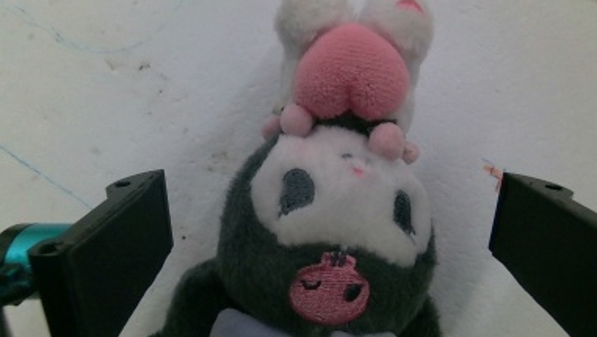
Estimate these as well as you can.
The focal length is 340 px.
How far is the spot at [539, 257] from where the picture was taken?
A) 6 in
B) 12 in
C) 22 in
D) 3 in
D
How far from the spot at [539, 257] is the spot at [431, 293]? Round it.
2 in.
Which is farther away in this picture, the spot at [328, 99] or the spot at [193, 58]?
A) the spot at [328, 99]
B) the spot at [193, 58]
B
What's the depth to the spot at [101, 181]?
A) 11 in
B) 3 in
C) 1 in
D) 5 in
D
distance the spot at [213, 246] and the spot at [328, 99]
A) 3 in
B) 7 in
A
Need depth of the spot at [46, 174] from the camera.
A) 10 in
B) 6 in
B
